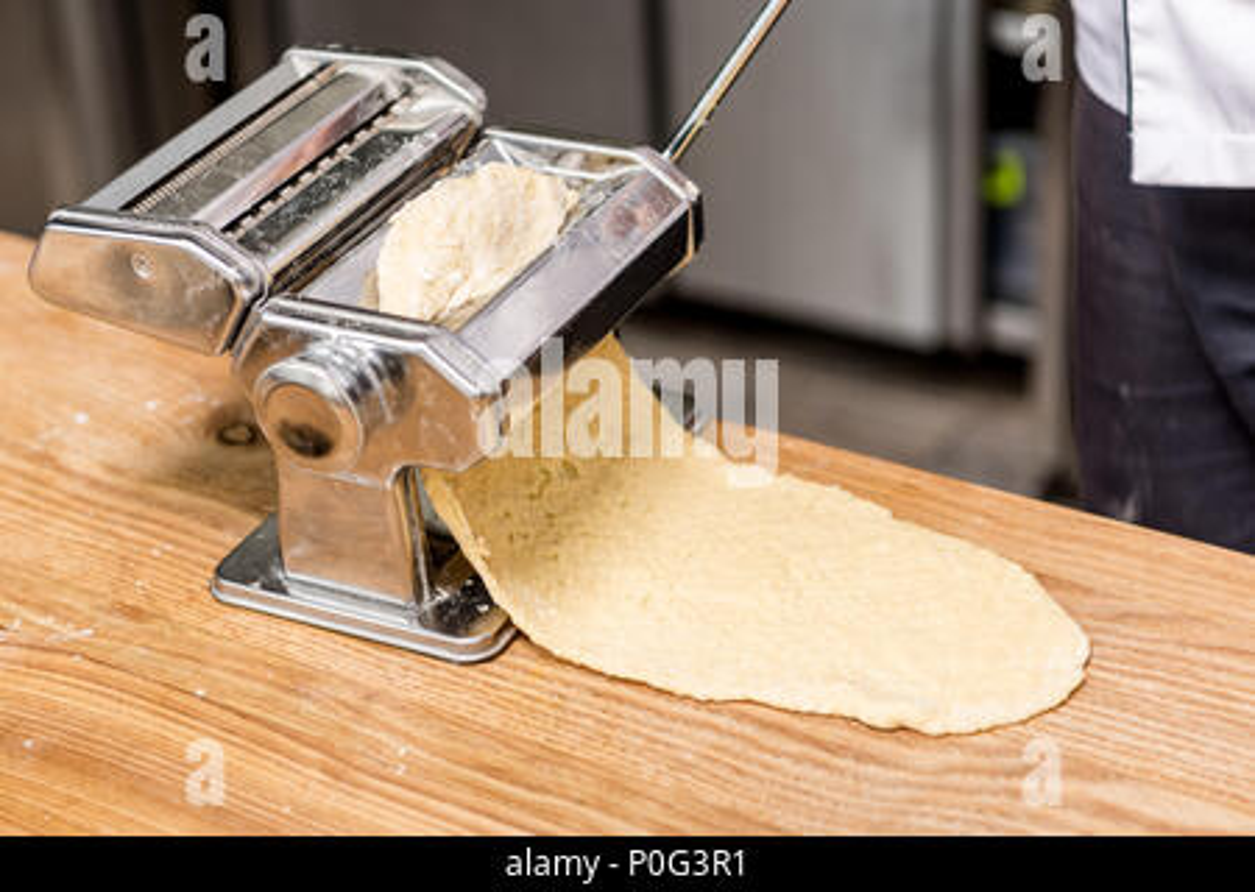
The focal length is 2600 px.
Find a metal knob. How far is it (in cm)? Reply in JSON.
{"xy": [322, 405], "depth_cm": 87.5}
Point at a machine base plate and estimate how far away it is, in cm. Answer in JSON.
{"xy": [366, 614], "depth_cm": 93.5}
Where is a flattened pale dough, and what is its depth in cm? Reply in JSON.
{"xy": [715, 539], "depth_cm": 96.5}
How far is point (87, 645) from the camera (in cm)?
93.3
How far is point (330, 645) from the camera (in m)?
0.932
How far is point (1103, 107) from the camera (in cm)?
112.5
